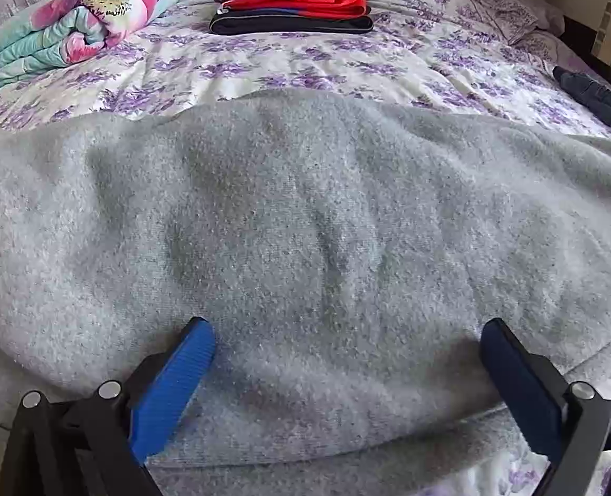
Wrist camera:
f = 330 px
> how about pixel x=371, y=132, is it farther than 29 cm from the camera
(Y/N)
N
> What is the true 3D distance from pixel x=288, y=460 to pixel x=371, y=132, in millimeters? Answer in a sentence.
Measured point to point, pixel x=288, y=460 and pixel x=371, y=132 are 138 mm apart.
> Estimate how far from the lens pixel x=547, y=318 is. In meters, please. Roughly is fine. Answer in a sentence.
The estimated depth of pixel x=547, y=318 from the camera is 0.11 m.
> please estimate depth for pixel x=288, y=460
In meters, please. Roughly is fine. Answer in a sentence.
From the viewpoint of this photo, pixel x=288, y=460 is 0.08 m away.
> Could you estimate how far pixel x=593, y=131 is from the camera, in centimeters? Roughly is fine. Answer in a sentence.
Measured from the camera, pixel x=593, y=131 is 28 cm away.
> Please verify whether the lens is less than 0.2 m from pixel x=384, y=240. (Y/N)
Y
